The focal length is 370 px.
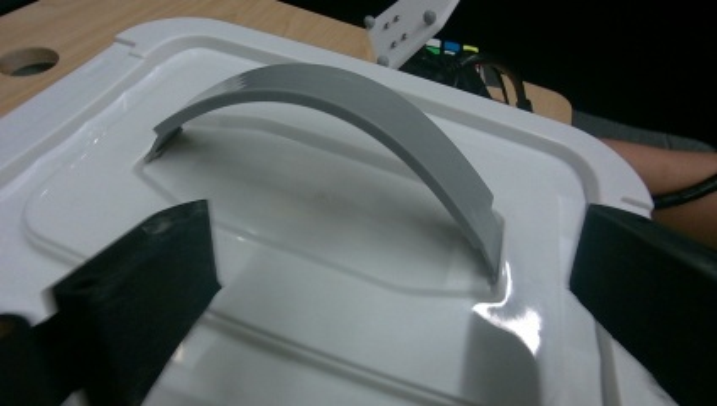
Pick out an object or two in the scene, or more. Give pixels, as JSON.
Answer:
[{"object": "handle", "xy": [364, 109]}, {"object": "white lid", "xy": [279, 210]}]

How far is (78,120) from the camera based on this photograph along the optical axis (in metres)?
0.15

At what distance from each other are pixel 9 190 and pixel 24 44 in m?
0.34

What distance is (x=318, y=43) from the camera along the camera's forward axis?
43.0cm

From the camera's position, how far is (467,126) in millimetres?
189

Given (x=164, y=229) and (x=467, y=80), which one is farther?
(x=467, y=80)

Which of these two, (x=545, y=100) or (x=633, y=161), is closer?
(x=633, y=161)

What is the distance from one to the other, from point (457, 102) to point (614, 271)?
0.13 m

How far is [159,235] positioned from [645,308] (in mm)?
91

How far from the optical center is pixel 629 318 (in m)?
0.07

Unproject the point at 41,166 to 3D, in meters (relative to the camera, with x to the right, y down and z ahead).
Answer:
(-0.125, -0.014, 0.143)

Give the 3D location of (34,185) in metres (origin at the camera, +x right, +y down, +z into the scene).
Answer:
(-0.124, -0.007, 0.140)

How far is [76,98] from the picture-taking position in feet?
0.51

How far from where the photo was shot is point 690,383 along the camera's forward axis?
61mm

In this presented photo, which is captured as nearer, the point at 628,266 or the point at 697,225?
the point at 628,266

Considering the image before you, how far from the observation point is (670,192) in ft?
0.93

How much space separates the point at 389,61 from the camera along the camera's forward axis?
214mm

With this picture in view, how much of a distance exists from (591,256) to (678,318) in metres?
0.02
